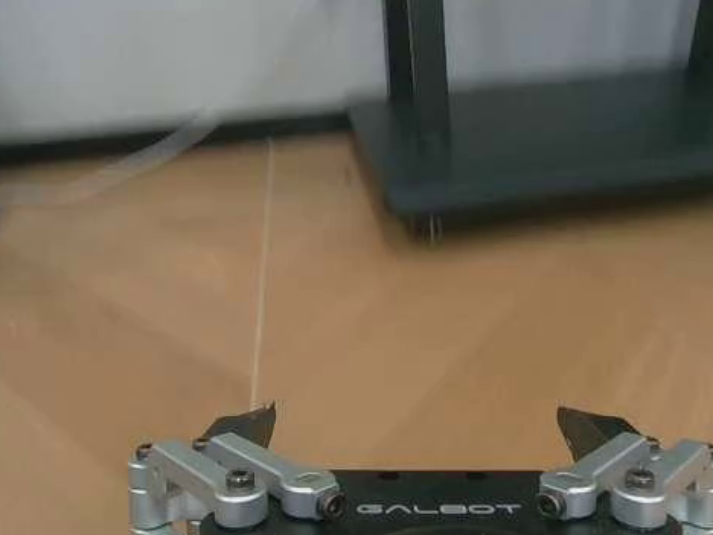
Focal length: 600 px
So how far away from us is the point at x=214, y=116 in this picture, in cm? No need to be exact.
105
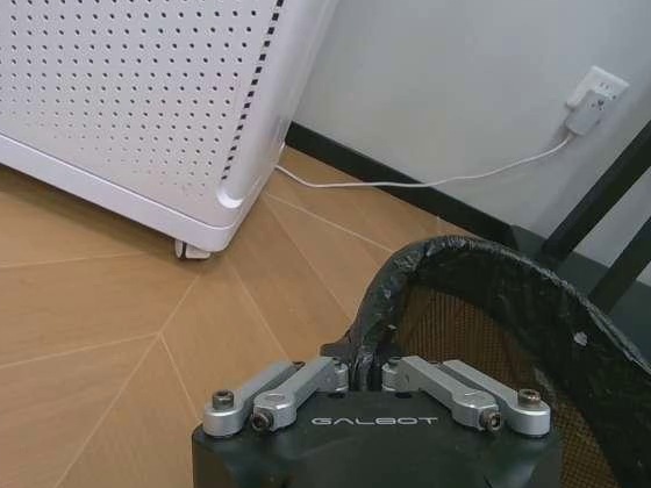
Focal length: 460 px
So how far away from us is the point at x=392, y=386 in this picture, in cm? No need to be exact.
19
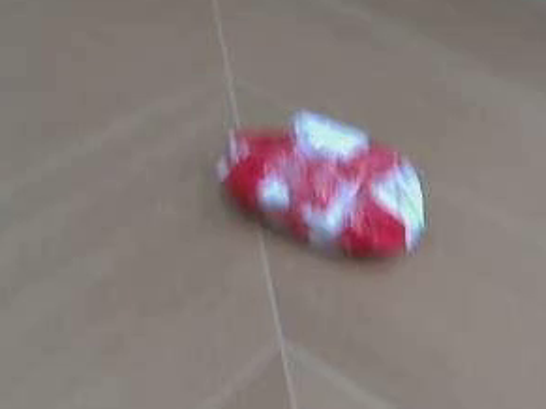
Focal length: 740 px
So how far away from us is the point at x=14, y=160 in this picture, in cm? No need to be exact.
34
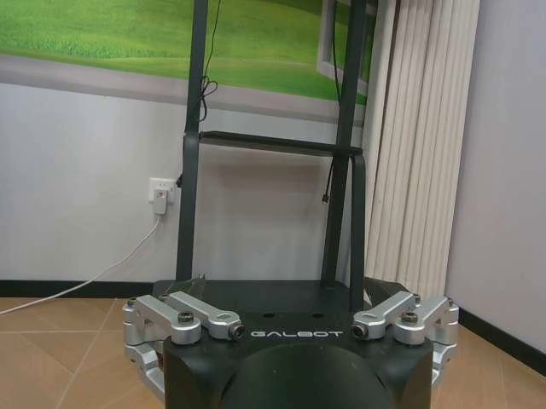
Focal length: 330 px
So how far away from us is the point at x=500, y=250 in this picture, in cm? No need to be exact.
111
